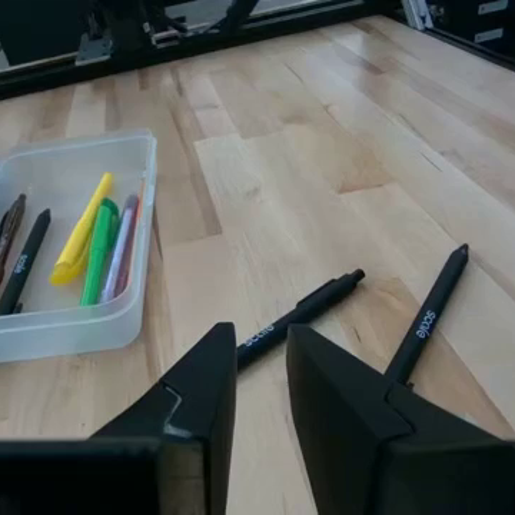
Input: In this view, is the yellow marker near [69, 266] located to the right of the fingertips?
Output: No
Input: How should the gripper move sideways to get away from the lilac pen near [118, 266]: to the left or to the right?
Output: Right
